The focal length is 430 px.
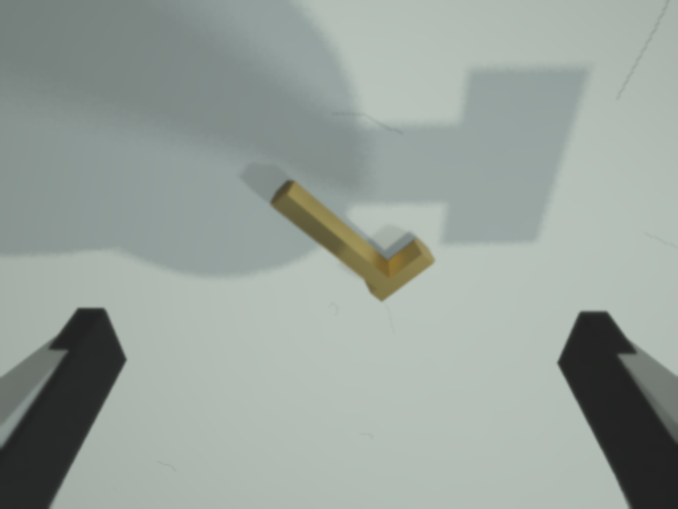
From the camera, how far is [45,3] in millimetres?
83

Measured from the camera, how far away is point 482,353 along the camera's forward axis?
0.473ft

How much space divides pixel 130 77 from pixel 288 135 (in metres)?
0.04

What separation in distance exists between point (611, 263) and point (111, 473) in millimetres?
200

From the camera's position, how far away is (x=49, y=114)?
0.10 meters

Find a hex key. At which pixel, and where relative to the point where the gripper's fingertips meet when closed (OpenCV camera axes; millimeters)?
(350, 243), offset (2, -19, 22)

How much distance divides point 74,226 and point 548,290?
133mm

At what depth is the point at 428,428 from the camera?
0.17 m

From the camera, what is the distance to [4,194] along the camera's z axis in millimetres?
105

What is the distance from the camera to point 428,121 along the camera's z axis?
0.10 m

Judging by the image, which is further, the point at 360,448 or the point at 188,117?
the point at 360,448

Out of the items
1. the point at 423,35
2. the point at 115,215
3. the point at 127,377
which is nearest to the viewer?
the point at 423,35

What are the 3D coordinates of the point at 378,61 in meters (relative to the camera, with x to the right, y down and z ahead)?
(0.008, -0.041, 0.091)

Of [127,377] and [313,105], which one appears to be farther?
[127,377]

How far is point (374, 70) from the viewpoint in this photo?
0.09m

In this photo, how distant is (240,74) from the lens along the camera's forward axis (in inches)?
3.61

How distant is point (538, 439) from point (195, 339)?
140 mm

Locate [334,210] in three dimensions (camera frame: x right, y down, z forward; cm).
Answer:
(-0.1, -1.1, 11.1)
